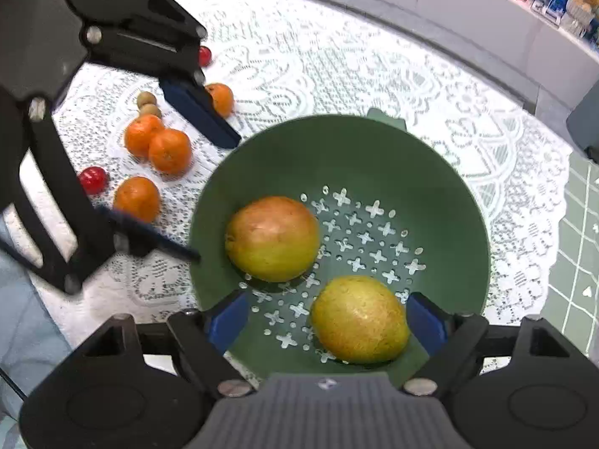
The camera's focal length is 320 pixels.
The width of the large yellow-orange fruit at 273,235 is 7cm.
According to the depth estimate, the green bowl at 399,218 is 28cm from the camera.
